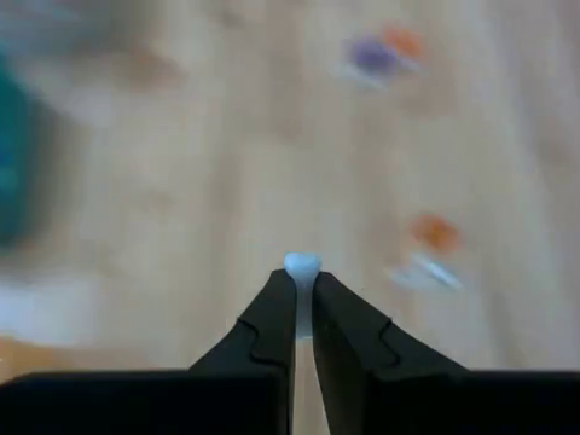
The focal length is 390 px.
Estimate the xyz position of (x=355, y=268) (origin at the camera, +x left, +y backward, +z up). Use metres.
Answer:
(-0.047, -0.286, -0.037)

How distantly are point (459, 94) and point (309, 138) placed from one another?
123mm

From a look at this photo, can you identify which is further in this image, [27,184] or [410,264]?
[27,184]

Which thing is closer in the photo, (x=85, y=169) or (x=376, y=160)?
(x=376, y=160)

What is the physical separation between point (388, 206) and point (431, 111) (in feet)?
0.287

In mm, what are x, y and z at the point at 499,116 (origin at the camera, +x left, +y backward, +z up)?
(-159, -306, 77)

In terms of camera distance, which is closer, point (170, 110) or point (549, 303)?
point (549, 303)

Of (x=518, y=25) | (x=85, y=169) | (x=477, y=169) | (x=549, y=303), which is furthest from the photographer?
(x=85, y=169)

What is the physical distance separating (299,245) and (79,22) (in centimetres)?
32.9

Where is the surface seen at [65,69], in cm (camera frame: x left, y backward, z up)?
(24.8, -41.7, 16.4)

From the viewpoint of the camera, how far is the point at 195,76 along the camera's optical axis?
0.378 m

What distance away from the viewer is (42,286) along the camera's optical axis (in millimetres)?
328

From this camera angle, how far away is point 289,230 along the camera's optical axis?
1.002ft

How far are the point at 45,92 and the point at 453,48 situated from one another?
411 millimetres

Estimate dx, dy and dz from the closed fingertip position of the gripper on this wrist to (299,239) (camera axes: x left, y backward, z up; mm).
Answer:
(-3, -192, 3)

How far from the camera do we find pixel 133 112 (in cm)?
37.7

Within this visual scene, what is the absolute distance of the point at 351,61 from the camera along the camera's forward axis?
349 millimetres

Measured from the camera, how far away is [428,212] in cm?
29.1

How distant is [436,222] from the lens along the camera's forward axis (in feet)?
0.939

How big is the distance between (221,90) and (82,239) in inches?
7.35

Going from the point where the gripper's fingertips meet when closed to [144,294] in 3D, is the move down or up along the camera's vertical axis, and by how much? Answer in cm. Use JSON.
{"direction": "down", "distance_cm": 4.2}

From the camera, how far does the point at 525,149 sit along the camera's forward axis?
293 millimetres

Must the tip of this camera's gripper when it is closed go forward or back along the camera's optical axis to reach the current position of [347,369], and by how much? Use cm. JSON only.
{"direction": "back", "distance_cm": 4.0}

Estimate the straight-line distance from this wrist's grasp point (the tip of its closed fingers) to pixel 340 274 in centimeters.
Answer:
18.1

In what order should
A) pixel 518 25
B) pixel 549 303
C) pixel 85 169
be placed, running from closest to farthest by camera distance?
pixel 549 303 → pixel 518 25 → pixel 85 169

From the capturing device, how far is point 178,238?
32.0 cm
